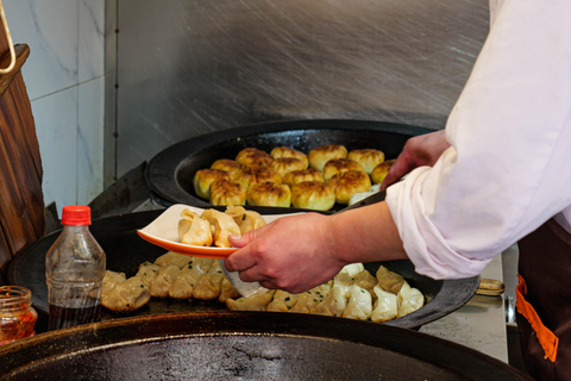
- real length of the white plate?
A. 0.49 meters B. 0.23 meters
- B.
- What would you say the width of the plastic bottle near [74, 272] is?
A. 0.07 meters B. 0.04 meters C. 0.15 meters
- A.
- the depth at the plastic bottle near [74, 272]?
A. 0.29 meters B. 2.30 meters C. 1.15 meters D. 0.57 meters
- C.
